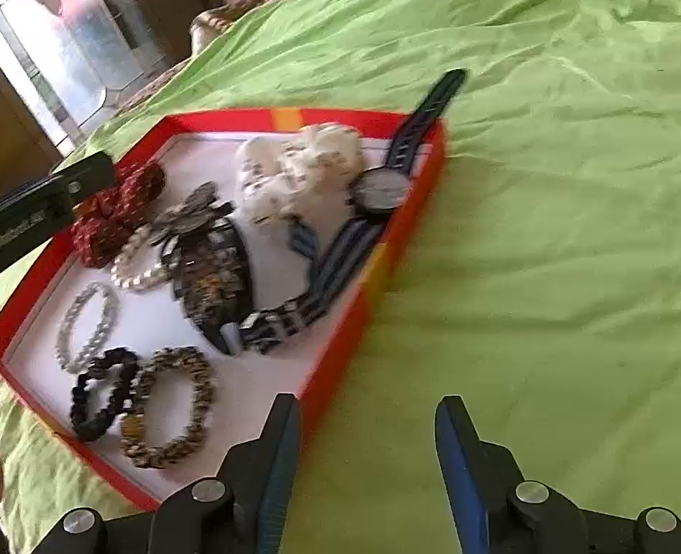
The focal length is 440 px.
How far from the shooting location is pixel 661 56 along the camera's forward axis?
0.902 feet

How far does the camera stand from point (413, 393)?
17.8cm

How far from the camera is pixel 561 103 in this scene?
0.277 m

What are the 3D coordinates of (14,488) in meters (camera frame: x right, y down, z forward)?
(-0.209, 0.130, 0.199)

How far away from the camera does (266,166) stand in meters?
0.259

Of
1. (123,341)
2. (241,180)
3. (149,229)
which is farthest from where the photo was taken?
(149,229)

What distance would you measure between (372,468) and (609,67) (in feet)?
1.150

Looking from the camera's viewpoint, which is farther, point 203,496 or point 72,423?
point 72,423

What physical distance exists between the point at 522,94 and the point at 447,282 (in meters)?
0.189

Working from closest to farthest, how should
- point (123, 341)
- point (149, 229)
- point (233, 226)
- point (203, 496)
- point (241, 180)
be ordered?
point (203, 496) → point (233, 226) → point (123, 341) → point (241, 180) → point (149, 229)

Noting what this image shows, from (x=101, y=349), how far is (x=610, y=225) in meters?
0.300

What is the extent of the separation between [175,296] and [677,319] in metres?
0.238

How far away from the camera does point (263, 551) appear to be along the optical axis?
66 millimetres

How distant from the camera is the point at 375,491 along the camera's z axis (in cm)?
15.4

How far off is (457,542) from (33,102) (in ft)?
3.466

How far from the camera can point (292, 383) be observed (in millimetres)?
196

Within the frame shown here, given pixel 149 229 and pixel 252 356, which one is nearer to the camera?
pixel 252 356

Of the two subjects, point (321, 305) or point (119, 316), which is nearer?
point (321, 305)

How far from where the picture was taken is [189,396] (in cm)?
20.1

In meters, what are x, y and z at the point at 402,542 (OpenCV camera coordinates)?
(0.021, 0.096, 0.137)

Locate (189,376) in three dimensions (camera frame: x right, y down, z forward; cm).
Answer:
(-7.5, 4.9, 20.6)

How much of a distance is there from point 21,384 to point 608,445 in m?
0.345

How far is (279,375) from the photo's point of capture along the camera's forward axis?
0.200m
